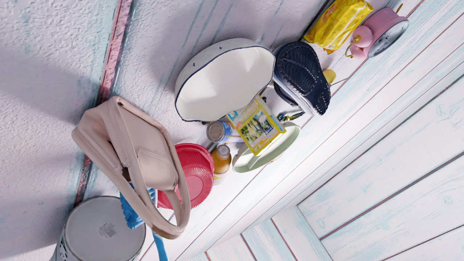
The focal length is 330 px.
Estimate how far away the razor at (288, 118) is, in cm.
105.3
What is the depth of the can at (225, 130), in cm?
84.4
